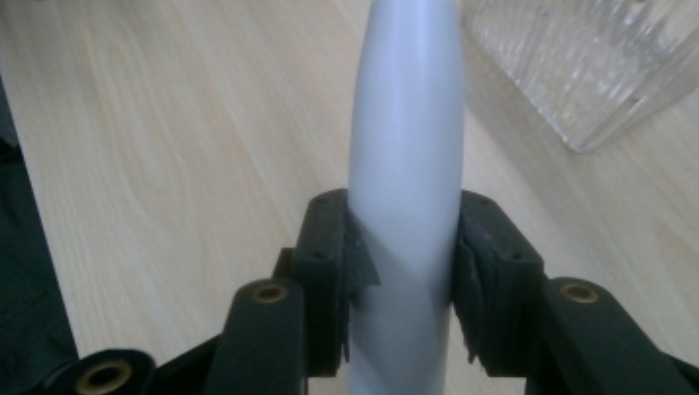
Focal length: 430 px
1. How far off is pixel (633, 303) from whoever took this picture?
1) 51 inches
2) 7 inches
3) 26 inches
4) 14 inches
2
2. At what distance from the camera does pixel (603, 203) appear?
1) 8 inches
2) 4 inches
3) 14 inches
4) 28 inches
1
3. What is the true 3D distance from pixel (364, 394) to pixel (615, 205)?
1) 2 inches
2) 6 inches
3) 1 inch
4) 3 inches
2
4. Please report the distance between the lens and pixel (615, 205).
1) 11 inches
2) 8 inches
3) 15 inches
2
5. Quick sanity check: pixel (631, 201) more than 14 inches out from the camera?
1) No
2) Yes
1
